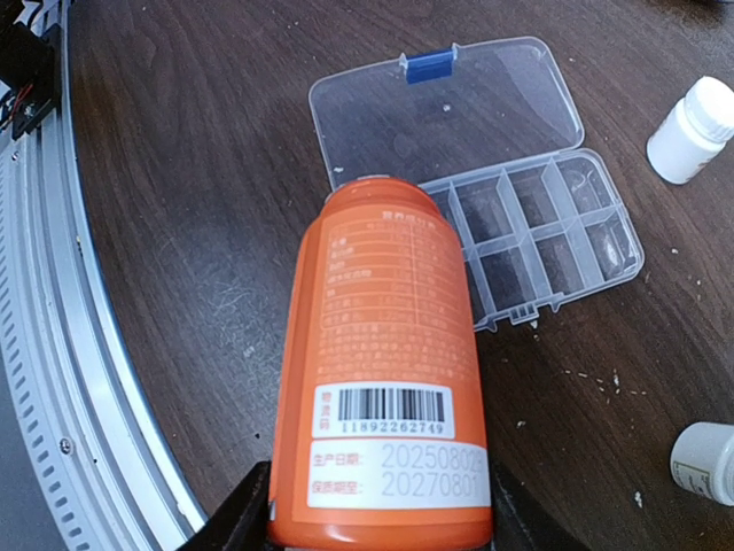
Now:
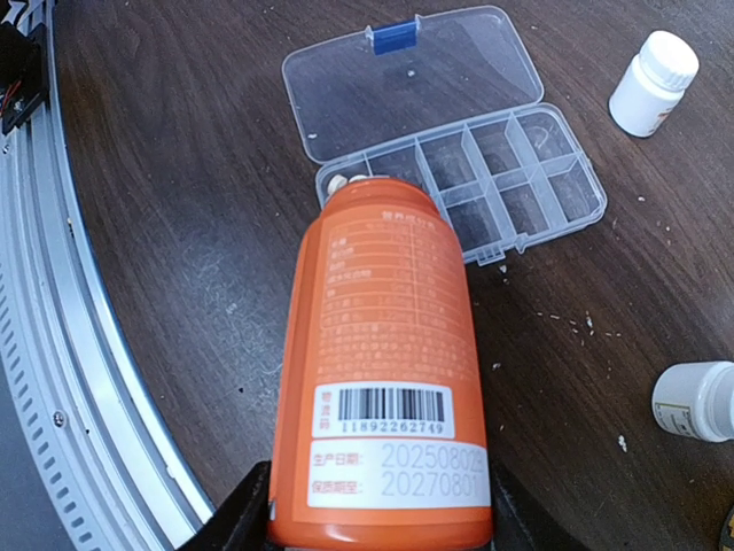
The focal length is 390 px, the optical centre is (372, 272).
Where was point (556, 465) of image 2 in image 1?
[573, 520]
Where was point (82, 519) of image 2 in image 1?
[87, 545]
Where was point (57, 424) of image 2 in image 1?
[64, 451]
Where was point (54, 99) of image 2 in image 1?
[66, 107]
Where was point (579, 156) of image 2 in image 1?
[618, 208]
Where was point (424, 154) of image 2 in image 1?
[459, 198]
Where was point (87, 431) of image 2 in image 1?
[95, 460]
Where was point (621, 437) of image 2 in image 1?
[637, 494]
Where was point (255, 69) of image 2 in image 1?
[277, 90]
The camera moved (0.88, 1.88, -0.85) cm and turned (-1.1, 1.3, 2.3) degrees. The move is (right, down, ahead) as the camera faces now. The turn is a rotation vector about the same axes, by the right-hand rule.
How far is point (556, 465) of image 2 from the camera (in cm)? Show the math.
Match in image 1: (573, 520)
Lens distortion: too large to triangulate
Estimated depth: about 14.8 cm
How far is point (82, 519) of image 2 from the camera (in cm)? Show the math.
Match in image 1: (87, 545)
Lens distortion: too large to triangulate
Estimated depth: about 16.3 cm
